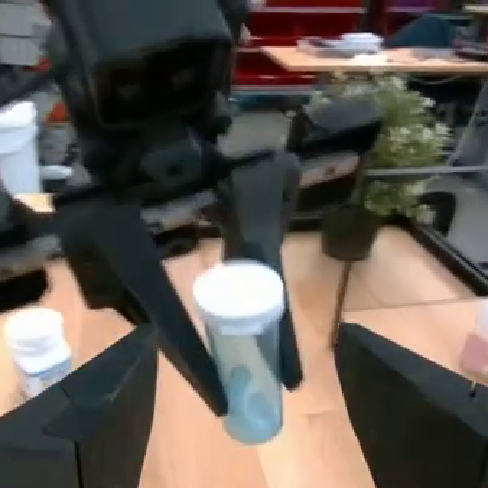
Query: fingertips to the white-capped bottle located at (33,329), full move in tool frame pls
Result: left: 135 millimetres, then down: 113 millimetres, then forward: 210 millimetres
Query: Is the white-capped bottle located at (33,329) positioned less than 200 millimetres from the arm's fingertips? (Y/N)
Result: N
